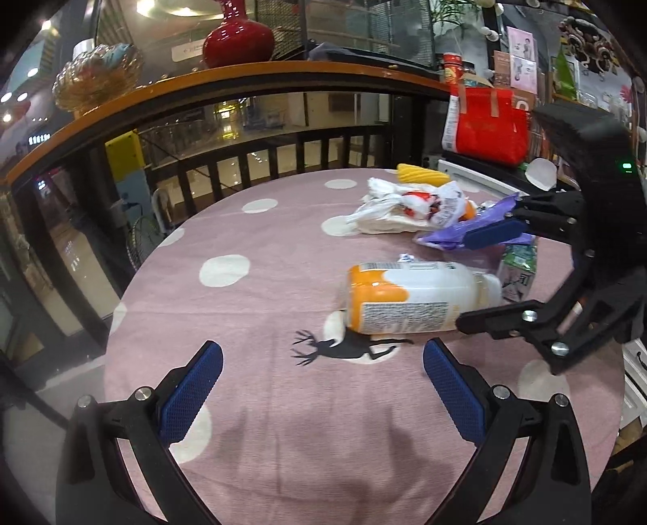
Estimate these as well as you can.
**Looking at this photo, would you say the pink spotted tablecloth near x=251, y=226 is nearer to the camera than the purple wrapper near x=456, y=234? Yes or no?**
No.

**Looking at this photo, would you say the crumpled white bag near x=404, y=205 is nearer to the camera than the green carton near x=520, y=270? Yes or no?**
No.

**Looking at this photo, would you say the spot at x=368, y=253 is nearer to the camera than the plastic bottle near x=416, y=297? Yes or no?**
No.

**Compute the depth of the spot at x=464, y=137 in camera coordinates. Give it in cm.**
63.2 centimeters.

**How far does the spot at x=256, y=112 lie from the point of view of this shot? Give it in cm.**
94.2 centimeters.

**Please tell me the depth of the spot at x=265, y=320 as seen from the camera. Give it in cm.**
23.3 centimeters.

